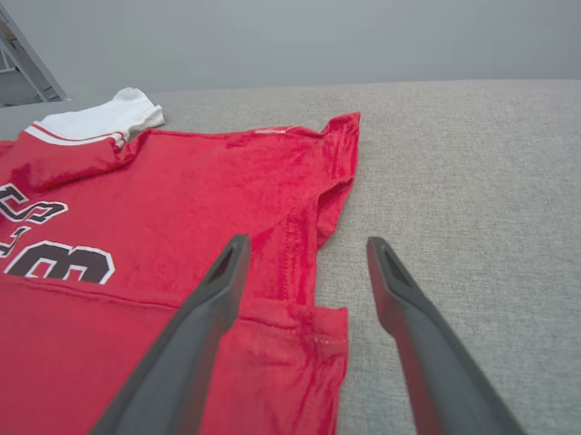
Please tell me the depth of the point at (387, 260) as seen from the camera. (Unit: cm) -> Its depth is about 9.4cm.
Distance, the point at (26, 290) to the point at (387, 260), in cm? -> Just about 22.1cm.
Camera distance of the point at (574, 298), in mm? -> Estimated at 145mm.
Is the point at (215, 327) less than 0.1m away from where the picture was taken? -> Yes.
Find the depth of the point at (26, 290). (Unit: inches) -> Close to 7.3in.
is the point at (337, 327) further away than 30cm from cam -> No.
